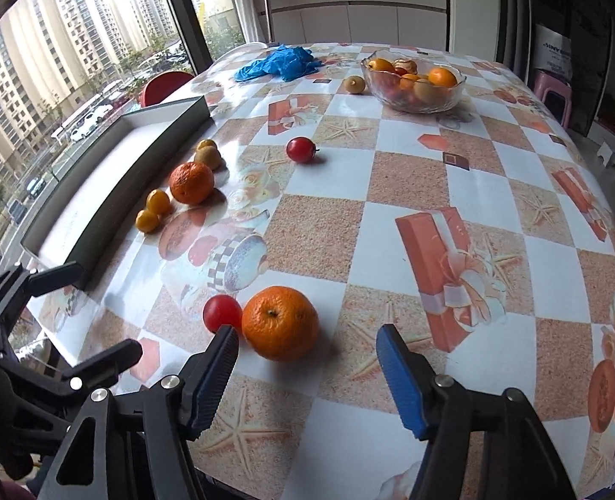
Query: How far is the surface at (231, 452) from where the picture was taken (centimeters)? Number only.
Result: 10.0
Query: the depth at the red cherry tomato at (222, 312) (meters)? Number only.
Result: 0.131
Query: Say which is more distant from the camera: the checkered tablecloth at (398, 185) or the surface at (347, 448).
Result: checkered tablecloth at (398, 185)
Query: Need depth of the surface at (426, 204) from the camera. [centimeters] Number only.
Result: 17.3
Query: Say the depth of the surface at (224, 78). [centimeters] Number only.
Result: 43.7
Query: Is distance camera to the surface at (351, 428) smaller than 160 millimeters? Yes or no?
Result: yes
